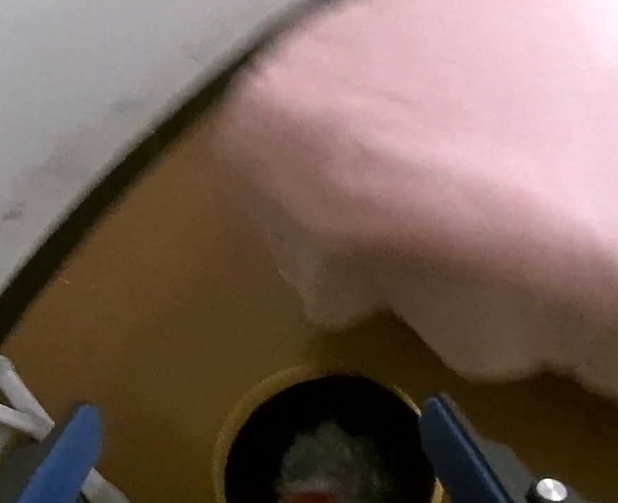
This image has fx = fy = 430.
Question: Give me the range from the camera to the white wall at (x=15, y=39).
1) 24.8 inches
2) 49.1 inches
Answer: 1

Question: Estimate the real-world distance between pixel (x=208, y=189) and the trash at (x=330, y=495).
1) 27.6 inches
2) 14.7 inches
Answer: 1

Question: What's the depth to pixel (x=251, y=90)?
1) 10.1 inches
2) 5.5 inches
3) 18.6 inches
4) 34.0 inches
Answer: 3

